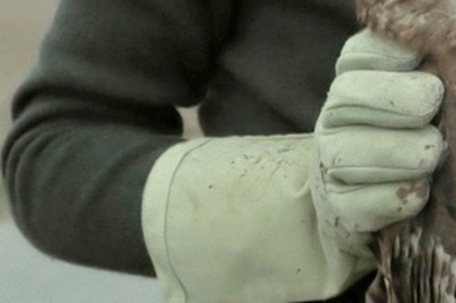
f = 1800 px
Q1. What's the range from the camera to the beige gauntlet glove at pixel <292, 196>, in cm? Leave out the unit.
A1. 101.6

